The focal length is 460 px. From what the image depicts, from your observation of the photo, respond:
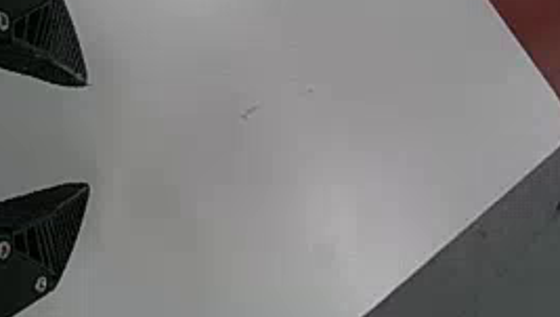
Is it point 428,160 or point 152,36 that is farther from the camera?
point 428,160

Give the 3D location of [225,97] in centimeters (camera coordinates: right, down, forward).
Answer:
(-3.4, -3.8, 28.0)

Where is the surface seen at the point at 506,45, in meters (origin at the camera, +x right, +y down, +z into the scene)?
(0.217, -0.110, 0.448)

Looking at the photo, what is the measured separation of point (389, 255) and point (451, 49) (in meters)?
0.207

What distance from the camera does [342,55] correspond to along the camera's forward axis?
0.341 m

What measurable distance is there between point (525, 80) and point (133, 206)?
1.256 feet

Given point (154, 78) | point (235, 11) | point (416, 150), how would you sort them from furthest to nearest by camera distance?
point (416, 150)
point (235, 11)
point (154, 78)

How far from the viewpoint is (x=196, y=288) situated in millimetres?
233

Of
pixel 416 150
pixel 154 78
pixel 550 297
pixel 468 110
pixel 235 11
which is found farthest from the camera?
pixel 550 297

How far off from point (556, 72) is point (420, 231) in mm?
2185

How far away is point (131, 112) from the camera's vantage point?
24.8 centimetres

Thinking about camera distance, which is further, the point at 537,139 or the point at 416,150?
the point at 537,139

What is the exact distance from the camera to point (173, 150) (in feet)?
0.828

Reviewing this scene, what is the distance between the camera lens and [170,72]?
0.267 metres

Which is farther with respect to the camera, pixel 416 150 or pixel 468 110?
pixel 468 110

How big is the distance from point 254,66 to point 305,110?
4.5cm

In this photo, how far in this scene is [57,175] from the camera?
0.218 m

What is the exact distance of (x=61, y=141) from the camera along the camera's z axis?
22.5 centimetres

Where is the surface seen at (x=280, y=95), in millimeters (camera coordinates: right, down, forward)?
(-1, -42, 300)

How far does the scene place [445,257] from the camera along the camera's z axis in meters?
1.409

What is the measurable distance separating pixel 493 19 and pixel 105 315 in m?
0.432

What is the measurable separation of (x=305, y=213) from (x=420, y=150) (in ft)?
0.382

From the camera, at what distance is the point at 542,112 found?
434 mm
